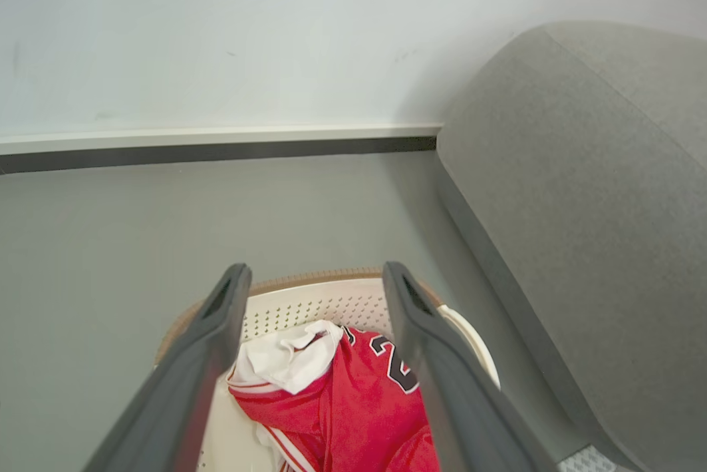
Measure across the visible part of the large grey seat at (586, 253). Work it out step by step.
Real size ≈ 50.0 cm
Edges: (586, 22), (586, 434)
Apparent size = 434 - 22 = 412 px
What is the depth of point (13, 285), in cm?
41.4
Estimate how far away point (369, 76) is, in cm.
54.3
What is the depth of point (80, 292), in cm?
42.3
